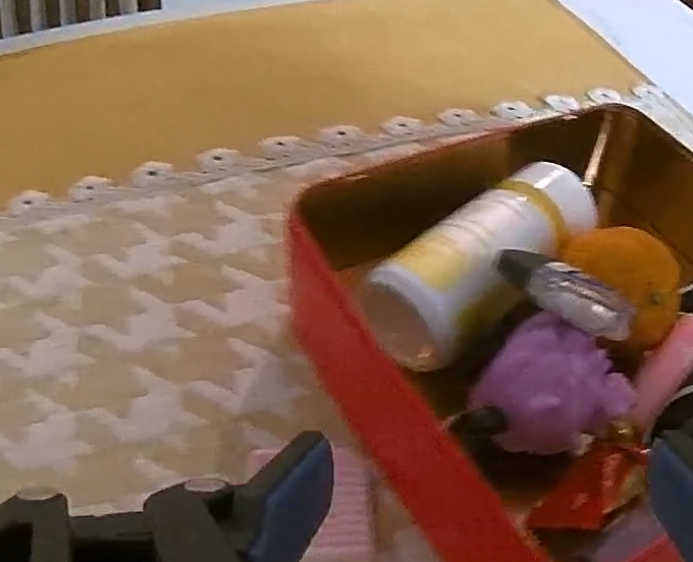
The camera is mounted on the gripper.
Along the camera's viewing axis, pixel (x=99, y=177) is 0.392 m out.
Pixel (x=383, y=128) lies at a distance from pixel (x=56, y=281) of about 0.197 m.
Measured from the camera, pixel (x=195, y=542) is 0.088 m away.
Between pixel (x=383, y=128) and pixel (x=56, y=281), the one that comes first in depth is pixel (x=56, y=281).
Looking through the camera, pixel (x=84, y=379) is about 0.305 m away.
The camera sees pixel (x=226, y=338) at a depth of 0.322 m.
As the crow flies, pixel (x=195, y=542) to pixel (x=287, y=174) is 0.319 m.
The direct distance between pixel (x=84, y=379) and pixel (x=226, y=338) works out to 0.064 m.
